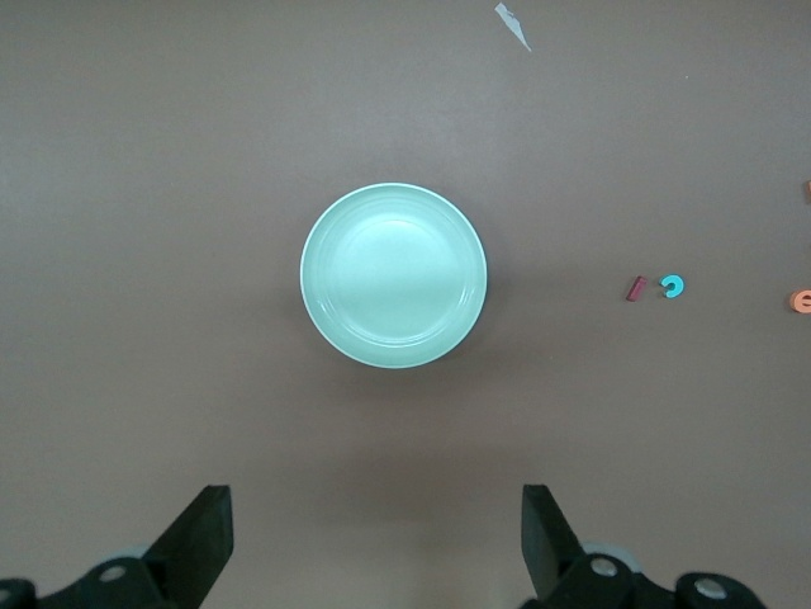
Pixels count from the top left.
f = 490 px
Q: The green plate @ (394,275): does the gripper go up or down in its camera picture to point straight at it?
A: up
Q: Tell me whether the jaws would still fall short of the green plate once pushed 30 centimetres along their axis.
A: yes
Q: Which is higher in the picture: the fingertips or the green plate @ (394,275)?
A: the green plate @ (394,275)
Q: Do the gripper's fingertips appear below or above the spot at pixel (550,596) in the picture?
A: above
